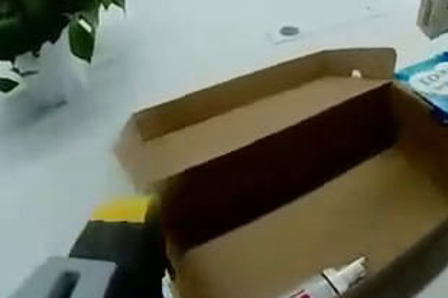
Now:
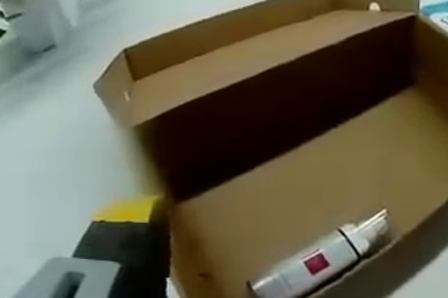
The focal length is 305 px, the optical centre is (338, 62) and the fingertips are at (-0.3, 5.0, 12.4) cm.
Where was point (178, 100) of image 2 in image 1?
[184, 165]
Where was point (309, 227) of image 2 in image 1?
[298, 271]
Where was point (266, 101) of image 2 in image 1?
[260, 165]
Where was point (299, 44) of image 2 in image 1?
[289, 112]
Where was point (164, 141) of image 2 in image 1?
[171, 197]
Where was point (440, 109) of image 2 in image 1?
[414, 166]
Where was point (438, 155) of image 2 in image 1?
[412, 208]
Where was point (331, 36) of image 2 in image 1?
[317, 106]
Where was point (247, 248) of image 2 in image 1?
[243, 288]
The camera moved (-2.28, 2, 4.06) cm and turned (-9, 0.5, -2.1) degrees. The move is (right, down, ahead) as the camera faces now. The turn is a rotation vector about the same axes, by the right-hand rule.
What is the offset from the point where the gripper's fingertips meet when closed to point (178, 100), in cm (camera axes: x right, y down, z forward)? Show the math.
Match in image 1: (184, 165)
Lens distortion: too large to triangulate
Estimated depth ≈ 20.4 cm
Right of the camera ≈ -11.9 cm
Down from the camera ≈ 2.8 cm
From the fingertips = (right, down, depth) − fingertips = (-11.9, 2.8, 20.4) − (-0.3, 5.0, 12.4) = (-11.6, -2.2, 8.0) cm
Between the fingers? no
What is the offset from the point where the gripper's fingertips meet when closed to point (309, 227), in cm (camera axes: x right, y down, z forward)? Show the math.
Match in image 1: (298, 271)
Lens distortion: too large to triangulate
Estimated depth ≈ 22.4 cm
Right of the camera ≈ -2.3 cm
Down from the camera ≈ 13.5 cm
From the fingertips = (right, down, depth) − fingertips = (-2.3, 13.5, 22.4) − (-0.3, 5.0, 12.4) = (-2.0, 8.5, 10.0) cm
Between the fingers? no
